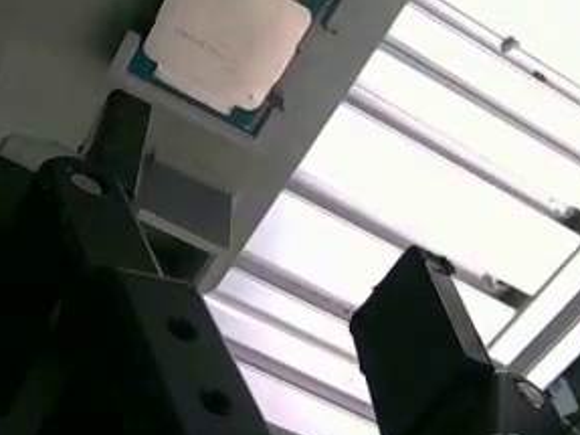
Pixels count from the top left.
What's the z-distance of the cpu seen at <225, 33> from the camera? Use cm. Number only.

25.1

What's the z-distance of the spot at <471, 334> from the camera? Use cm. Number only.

13.3

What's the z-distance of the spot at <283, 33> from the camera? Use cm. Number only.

25.2

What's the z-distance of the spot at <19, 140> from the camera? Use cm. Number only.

12.2

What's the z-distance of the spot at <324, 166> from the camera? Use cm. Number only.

29.9

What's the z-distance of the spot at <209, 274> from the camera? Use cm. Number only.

26.6

